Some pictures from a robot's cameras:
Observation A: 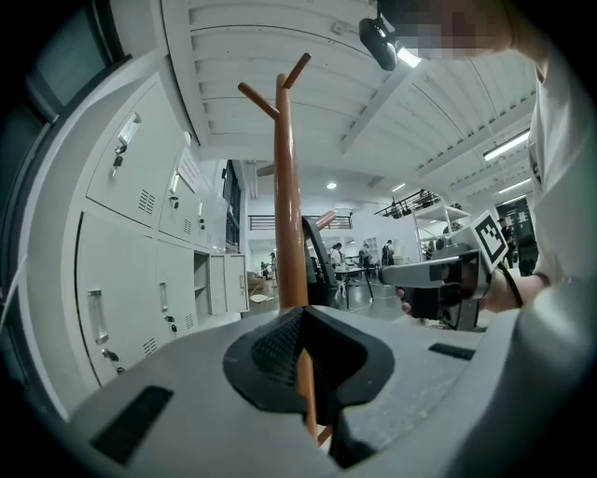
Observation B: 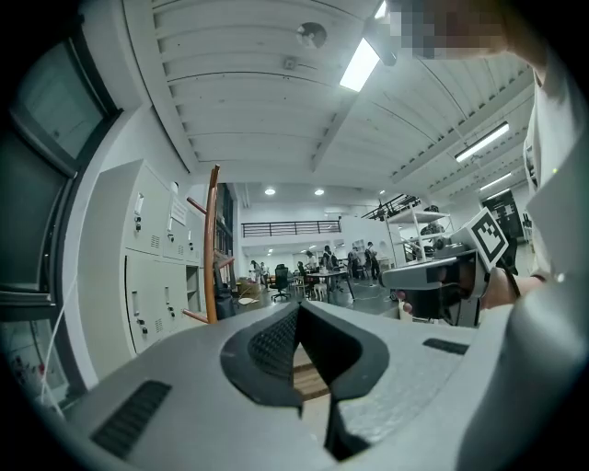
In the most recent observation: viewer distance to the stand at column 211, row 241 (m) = 0.45
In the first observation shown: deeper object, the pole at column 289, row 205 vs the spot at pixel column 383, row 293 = spot at pixel column 383, row 293
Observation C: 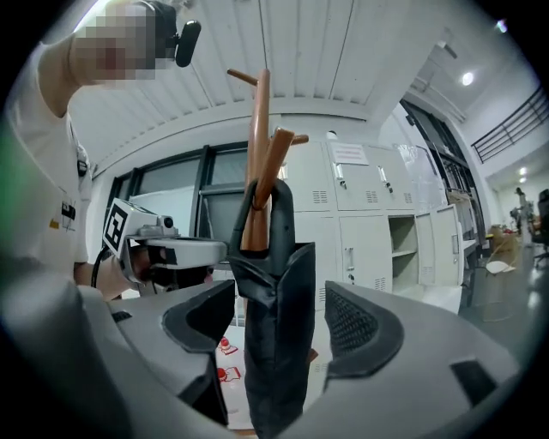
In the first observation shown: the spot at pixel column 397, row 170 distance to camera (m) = 2.23
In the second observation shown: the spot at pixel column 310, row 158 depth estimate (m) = 2.09
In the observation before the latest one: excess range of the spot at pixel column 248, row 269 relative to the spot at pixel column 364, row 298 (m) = 1.80
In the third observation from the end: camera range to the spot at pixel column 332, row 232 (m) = 4.90
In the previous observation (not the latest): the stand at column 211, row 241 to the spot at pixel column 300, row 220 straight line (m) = 4.77
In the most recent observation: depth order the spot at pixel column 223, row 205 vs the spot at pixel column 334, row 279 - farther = spot at pixel column 223, row 205
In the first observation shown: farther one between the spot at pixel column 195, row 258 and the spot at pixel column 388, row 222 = spot at pixel column 388, row 222
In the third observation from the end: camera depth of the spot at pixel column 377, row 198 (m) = 4.80
